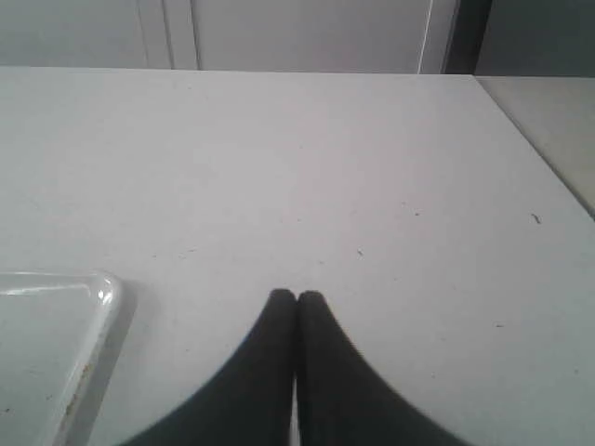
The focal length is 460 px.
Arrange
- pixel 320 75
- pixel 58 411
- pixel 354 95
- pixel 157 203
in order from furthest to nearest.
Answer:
1. pixel 320 75
2. pixel 354 95
3. pixel 157 203
4. pixel 58 411

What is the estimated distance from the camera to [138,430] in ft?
0.835

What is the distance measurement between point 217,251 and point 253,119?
9.63 inches

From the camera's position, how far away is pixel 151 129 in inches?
21.38

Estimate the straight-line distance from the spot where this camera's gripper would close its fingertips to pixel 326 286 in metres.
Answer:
0.228

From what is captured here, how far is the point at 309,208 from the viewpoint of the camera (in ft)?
1.391

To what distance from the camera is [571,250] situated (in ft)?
1.268

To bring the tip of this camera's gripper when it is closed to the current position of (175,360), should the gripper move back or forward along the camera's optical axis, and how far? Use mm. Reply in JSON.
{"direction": "forward", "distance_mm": 171}

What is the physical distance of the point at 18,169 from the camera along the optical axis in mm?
467

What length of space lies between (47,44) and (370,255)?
0.709 metres

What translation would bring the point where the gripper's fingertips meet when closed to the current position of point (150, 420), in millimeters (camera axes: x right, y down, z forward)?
(-81, 90, 140)

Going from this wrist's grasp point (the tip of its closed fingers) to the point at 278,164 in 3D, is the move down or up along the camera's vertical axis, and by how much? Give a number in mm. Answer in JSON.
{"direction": "up", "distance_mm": 73}

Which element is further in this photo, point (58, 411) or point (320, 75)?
point (320, 75)

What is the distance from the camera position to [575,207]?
43.8 cm

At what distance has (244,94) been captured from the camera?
0.635m

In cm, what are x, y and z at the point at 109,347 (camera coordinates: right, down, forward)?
(-11.9, 9.2, 29.5)

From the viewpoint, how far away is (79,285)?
0.336 meters

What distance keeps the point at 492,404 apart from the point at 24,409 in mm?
269

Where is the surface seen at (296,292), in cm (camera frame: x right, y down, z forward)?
(0.0, 6.6, 33.8)

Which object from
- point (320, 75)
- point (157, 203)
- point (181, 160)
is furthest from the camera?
point (320, 75)

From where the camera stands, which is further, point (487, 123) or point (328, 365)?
point (487, 123)

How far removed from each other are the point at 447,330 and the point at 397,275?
5.7cm

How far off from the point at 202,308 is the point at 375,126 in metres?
0.334

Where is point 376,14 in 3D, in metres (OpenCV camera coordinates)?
(0.140, -0.327, 0.798)

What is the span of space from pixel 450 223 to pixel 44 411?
333mm

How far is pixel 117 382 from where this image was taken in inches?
10.95

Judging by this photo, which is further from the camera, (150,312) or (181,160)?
(181,160)
